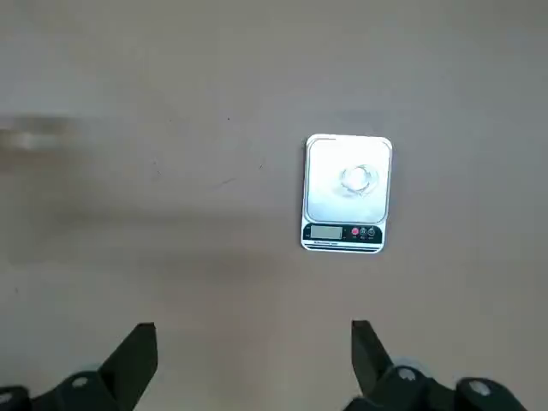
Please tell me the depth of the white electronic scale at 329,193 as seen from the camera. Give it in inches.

The camera is 22.4 inches from the white electronic scale at 329,193.

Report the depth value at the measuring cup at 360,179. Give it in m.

0.564 metres.

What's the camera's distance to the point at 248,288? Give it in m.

Somewhere near 0.619 metres.

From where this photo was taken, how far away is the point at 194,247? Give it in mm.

Maybe 612 millimetres.

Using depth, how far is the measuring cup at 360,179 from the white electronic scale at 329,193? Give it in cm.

approx 5.8 centimetres

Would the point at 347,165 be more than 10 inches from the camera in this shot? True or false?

True.

